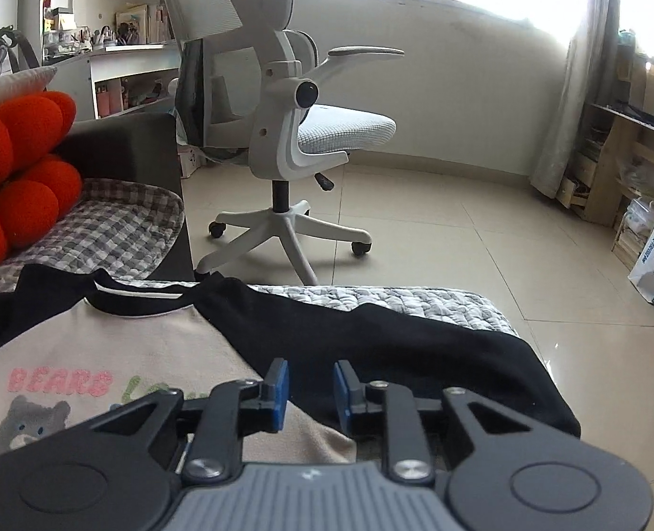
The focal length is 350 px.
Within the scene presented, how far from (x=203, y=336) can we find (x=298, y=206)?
1.02 m

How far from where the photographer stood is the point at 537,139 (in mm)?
1854

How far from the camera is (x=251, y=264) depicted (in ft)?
3.59

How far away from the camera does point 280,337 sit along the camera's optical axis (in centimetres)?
28.5

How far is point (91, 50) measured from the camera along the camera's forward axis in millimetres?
1110

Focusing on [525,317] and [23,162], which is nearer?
[23,162]

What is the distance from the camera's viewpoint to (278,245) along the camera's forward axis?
1.19m

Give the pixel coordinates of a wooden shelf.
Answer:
(628,156)

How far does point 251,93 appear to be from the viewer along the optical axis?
686 millimetres

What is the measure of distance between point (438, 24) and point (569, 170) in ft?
3.86

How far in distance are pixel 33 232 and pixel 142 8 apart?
170.8 centimetres

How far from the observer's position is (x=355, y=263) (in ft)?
3.81

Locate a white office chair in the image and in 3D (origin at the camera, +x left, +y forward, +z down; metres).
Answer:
[297, 133], at (0.057, 0.672, -0.266)

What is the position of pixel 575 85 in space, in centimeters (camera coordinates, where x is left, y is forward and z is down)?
(-144.5, 146.1, -105.5)

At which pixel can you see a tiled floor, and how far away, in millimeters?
[471, 232], 1434 millimeters

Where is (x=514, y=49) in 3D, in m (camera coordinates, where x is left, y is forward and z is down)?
(-1.135, 1.599, -1.302)

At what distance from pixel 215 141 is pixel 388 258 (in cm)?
70.3

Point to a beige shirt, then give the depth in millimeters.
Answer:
(115, 346), 259 millimeters

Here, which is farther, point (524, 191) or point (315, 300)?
point (524, 191)

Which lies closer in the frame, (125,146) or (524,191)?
(125,146)

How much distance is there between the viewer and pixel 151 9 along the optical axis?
1.37 metres
